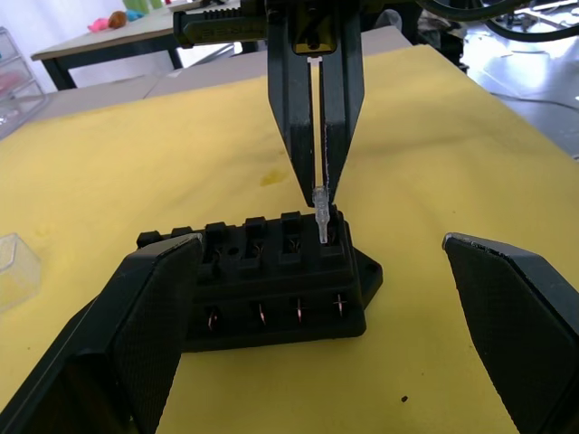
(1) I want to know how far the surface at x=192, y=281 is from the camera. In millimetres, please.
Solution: 96 millimetres
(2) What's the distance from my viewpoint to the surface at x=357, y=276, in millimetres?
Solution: 125 millimetres
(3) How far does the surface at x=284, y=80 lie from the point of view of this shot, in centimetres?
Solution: 12.7 centimetres
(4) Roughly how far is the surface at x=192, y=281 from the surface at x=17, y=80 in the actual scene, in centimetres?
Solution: 61.2 centimetres
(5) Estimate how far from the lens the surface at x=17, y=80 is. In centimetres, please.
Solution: 52.8 centimetres
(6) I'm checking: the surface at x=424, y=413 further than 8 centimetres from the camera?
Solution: yep
